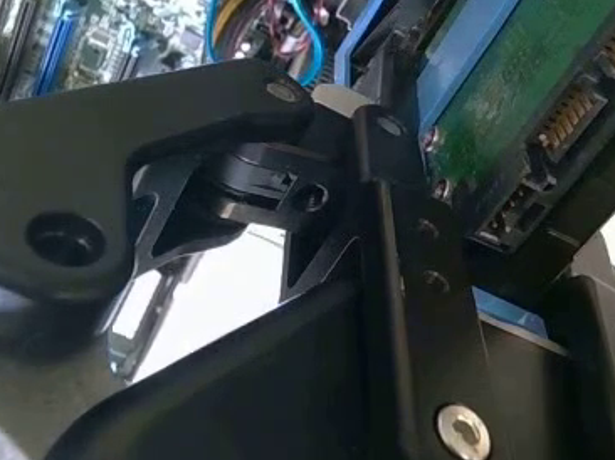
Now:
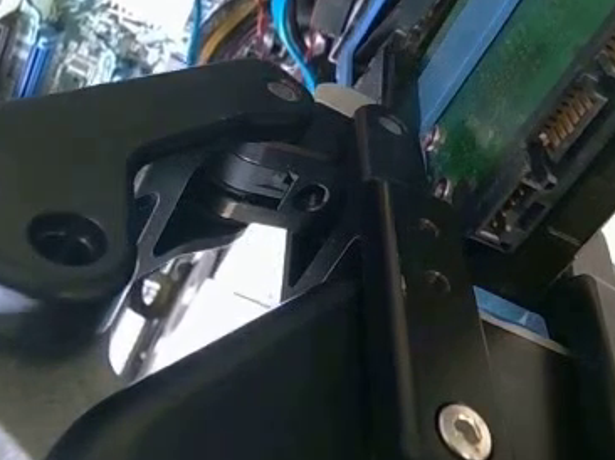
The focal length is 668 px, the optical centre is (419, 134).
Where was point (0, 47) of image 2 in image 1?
[28, 20]
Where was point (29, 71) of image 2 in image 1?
[53, 43]
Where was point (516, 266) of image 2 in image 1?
moved
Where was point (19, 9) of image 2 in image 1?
out of view
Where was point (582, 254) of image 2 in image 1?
on the gripper
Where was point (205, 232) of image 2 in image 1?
on the gripper
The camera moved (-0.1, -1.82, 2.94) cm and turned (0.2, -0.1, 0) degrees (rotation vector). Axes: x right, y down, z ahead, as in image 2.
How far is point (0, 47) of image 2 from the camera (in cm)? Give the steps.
Same point in image 1: (28, 20)
Lens distortion: small
With the camera's turn undone = (28, 20) rotated by (-0.2, 0.1, 0) degrees = (30, 23)
Parallax in x = 30 − 0 = 30 px
Pixels from centre = 30 − 419 = -389 px
Depth = (focal length × move right − pixels from centre × move ahead) ÷ parallax = (668 × (-0.1) − (-389) × 2.94) ÷ 30 = (-66.8 − (-1143.66)) ÷ 30 = 1076.86 ÷ 30 = 35.9 cm
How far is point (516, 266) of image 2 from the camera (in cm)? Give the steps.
Same point in image 1: it moved, so can't triangulate
Estimated depth ≈ 11.3 cm
